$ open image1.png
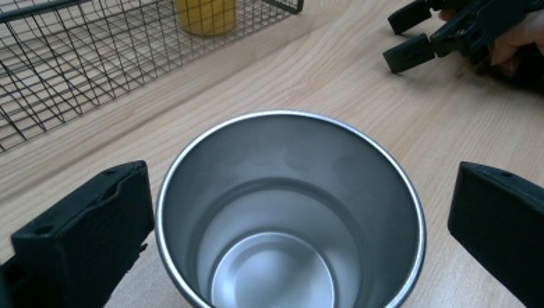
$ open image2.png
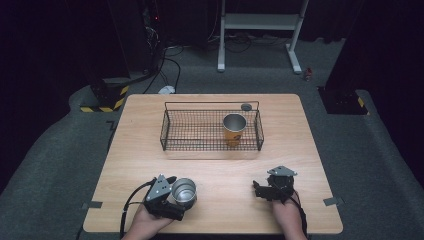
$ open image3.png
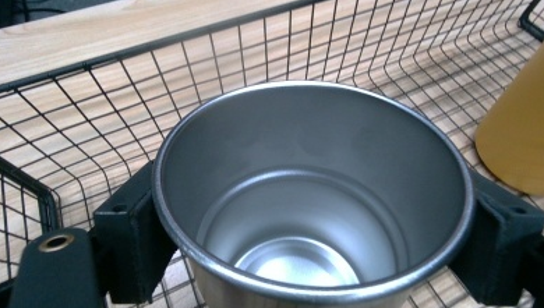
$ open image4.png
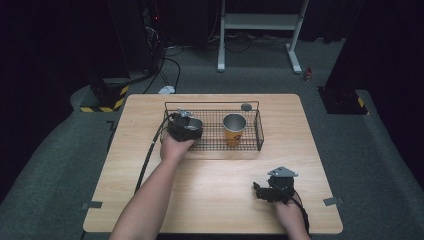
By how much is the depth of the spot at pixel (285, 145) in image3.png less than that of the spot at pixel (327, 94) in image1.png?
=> 15.6 centimeters
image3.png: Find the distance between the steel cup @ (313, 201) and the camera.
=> about 12.5 centimeters
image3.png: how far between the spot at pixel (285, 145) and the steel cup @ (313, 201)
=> about 3.0 centimeters
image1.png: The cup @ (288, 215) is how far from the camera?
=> about 15.9 centimeters
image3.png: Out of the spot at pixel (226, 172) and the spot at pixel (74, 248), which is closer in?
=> the spot at pixel (74, 248)
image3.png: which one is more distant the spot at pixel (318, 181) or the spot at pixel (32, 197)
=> the spot at pixel (32, 197)
